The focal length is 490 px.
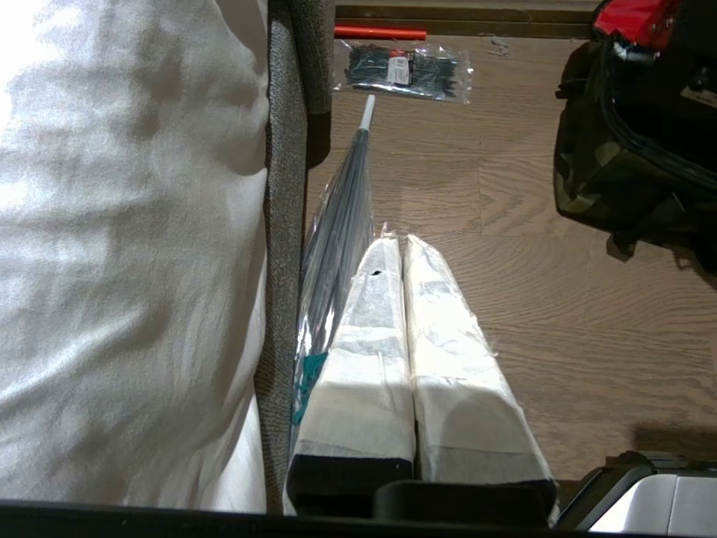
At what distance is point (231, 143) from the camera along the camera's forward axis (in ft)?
0.925

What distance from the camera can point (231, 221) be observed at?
0.859 feet

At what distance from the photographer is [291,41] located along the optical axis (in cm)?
49.7

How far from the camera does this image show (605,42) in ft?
2.140

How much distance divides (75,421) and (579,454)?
65.4cm

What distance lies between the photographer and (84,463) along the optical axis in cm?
15.3

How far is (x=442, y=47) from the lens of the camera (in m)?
0.832

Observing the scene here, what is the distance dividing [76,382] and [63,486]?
0.031 metres

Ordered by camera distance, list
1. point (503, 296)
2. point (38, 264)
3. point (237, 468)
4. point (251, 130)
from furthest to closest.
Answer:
1. point (503, 296)
2. point (251, 130)
3. point (237, 468)
4. point (38, 264)

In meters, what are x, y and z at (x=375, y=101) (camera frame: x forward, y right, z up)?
(0.806, 0.029, 0.279)

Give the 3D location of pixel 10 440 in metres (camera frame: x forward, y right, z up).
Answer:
(0.130, -0.096, -0.047)

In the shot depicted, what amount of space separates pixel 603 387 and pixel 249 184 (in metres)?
0.579

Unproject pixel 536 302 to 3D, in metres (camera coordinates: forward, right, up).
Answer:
(0.700, 0.259, -0.048)

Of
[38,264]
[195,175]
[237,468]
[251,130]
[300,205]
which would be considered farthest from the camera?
[300,205]

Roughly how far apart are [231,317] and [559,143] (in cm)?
67.3

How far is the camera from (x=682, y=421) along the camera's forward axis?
0.648 metres

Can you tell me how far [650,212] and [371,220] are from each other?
39.1 cm

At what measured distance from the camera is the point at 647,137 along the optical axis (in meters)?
0.606

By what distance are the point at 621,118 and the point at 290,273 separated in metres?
0.462

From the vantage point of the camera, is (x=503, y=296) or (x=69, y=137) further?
(x=503, y=296)

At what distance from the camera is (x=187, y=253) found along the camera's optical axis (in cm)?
21.3

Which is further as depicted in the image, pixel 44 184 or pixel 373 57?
pixel 373 57

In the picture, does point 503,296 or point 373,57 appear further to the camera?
point 373,57
